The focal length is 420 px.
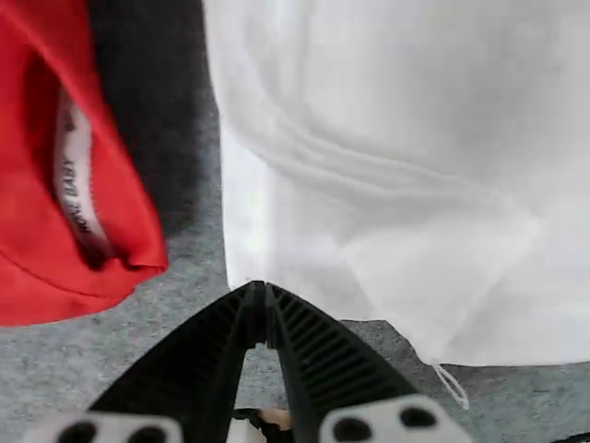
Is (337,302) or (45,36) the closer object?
(45,36)

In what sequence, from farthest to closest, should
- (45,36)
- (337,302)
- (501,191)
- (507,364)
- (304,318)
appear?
(507,364)
(337,302)
(501,191)
(304,318)
(45,36)

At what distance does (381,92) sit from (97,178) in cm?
7.9

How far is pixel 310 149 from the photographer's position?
0.400 feet

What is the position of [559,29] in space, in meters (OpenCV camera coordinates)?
(0.067, -0.046, 0.102)

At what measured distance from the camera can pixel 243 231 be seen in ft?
0.468

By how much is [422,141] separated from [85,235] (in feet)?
0.339

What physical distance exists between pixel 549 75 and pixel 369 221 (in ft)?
0.211

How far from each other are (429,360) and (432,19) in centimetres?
15.2

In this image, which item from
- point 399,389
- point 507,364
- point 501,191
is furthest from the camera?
point 507,364

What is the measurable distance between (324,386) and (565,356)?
6.75 inches

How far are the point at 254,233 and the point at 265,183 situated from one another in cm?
2.1

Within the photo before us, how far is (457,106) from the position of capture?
0.376 ft

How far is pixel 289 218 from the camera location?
0.139 meters

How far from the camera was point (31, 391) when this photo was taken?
21.8 cm

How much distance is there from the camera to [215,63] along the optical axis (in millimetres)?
106

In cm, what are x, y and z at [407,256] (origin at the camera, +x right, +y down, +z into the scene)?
(4.5, 1.4, 15.2)

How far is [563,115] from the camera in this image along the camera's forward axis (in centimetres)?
11.7

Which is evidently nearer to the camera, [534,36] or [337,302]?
[534,36]

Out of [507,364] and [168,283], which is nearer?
[168,283]

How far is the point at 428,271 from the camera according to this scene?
0.516 feet

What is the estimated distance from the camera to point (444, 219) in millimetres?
140

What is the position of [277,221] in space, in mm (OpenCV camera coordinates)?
(-2, 1, 140)
